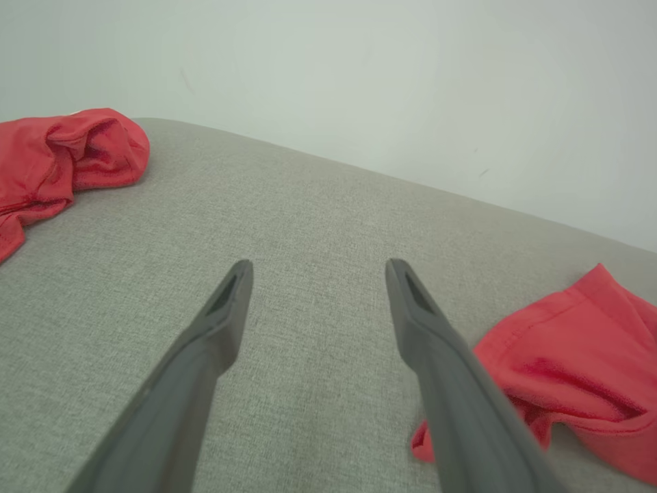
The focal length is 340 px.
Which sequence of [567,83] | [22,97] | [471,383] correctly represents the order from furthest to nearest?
[22,97], [567,83], [471,383]

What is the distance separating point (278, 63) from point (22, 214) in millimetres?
483

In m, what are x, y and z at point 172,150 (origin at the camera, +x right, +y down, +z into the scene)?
(-0.186, -0.114, 0.389)

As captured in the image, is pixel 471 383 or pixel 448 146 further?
pixel 448 146

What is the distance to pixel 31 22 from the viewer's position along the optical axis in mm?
587

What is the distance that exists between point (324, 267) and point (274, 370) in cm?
9.8

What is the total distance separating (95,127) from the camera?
0.27 metres

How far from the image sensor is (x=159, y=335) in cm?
19.8

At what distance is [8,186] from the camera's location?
23.3 centimetres

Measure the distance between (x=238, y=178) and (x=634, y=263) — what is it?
1.666ft

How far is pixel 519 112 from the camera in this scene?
0.58 metres

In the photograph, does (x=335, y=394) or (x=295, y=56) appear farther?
(x=295, y=56)

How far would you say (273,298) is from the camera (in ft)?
0.77

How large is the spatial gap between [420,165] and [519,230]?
0.28 meters

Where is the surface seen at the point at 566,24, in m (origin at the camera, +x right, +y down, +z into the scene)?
(0.364, -0.341, 0.509)

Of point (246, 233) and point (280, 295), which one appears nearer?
point (280, 295)

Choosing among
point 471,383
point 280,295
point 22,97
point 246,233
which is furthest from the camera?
point 22,97

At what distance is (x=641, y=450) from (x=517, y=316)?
0.11 metres

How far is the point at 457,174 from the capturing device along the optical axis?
25.54 inches

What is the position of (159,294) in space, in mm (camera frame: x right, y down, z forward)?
(-116, 33, 219)

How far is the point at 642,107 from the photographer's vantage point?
0.55 meters

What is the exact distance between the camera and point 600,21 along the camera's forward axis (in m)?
0.50

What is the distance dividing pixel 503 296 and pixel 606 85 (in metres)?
0.50
